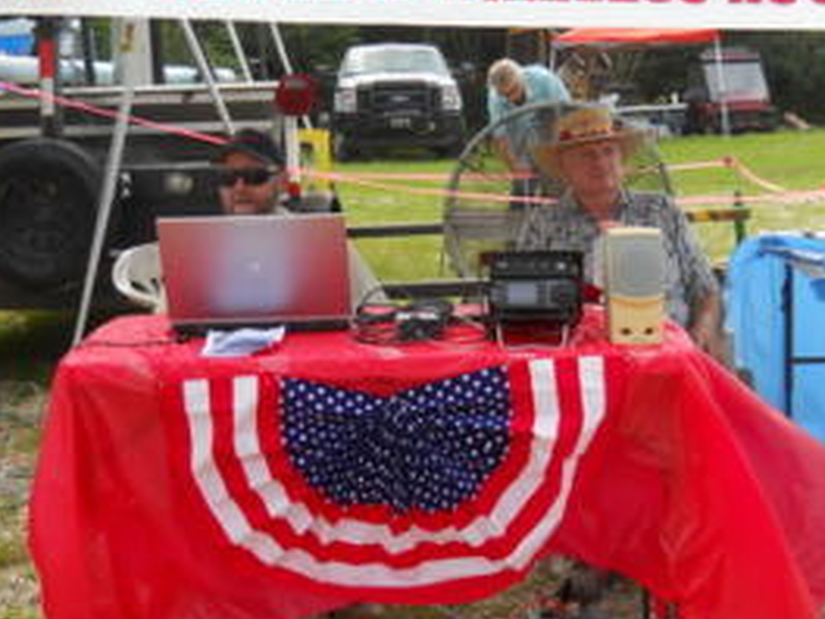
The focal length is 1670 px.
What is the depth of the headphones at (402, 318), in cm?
349.2
